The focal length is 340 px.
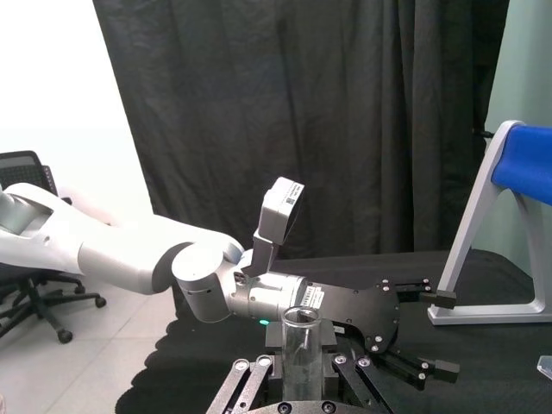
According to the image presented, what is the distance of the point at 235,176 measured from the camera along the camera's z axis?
1288mm

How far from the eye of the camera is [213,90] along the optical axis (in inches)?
47.54

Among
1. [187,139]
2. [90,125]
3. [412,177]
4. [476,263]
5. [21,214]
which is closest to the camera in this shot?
[21,214]

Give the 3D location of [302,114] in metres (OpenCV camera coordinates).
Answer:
(0.076, -0.327, 1.131)

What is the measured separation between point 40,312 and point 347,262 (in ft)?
6.23

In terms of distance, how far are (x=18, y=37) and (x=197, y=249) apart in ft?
7.99

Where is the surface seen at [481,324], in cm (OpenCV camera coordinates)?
(28.2, 15.7, 47.0)

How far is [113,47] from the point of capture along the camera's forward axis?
1279mm

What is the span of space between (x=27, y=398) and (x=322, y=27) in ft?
5.90

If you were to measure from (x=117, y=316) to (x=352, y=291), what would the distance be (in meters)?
1.90

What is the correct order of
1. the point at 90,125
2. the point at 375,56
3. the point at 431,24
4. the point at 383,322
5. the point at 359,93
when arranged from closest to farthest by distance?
the point at 383,322 → the point at 431,24 → the point at 375,56 → the point at 359,93 → the point at 90,125

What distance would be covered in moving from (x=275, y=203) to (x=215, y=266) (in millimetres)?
139

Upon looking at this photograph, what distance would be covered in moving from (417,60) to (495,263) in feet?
1.50

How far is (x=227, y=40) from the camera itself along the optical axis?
1.14m

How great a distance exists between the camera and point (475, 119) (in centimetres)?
93.9

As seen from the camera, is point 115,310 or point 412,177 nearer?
point 412,177

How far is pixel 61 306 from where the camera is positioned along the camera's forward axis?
6.790 feet

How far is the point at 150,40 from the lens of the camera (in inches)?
48.59

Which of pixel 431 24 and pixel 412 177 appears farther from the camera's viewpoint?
pixel 412 177

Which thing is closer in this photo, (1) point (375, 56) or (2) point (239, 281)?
(2) point (239, 281)

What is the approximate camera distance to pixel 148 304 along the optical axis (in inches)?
78.30

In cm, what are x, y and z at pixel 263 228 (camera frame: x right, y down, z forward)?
(-1.3, 1.4, 28.0)

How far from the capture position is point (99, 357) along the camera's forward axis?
1.57 meters
